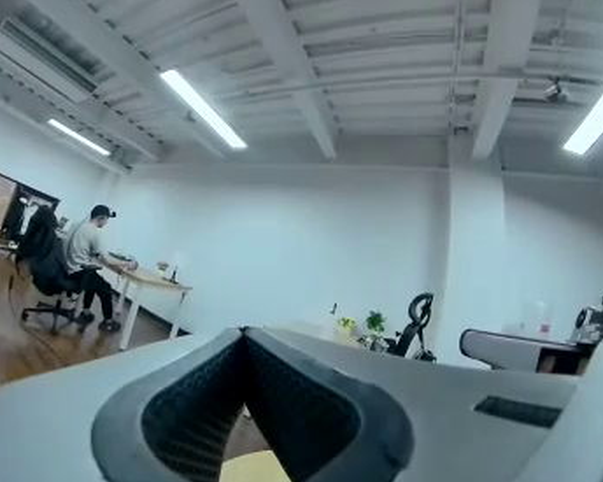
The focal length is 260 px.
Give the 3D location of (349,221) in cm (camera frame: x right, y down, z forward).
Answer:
(51.6, -19.8, 287.8)

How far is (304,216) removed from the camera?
3.035m

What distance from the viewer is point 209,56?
1960 millimetres

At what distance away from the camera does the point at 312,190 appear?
10.054 feet

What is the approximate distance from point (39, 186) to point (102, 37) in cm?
343.7

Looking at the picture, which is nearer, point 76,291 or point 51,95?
point 76,291

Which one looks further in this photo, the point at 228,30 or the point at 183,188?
the point at 183,188

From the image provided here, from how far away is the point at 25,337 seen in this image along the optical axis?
53.81 inches

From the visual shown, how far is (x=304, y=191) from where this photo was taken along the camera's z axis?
10.136 ft

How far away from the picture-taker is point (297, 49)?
1692 millimetres

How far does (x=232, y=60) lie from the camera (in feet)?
6.563

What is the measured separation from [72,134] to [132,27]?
243.9 centimetres

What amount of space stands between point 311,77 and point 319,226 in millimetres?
1548

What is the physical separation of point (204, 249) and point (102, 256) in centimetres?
138.6

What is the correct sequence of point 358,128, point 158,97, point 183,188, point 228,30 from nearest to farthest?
point 228,30
point 158,97
point 358,128
point 183,188

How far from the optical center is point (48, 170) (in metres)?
3.271

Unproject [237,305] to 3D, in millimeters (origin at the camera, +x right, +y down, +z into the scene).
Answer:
(-721, 771, 3052)

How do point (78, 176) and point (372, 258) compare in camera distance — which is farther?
point (78, 176)

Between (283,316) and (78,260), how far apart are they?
2119 mm

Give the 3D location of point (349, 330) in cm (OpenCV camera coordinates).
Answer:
(46.8, 85.3, 258.5)

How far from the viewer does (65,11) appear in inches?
43.75

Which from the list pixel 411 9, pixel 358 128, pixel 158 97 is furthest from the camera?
pixel 358 128

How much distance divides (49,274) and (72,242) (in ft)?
1.171
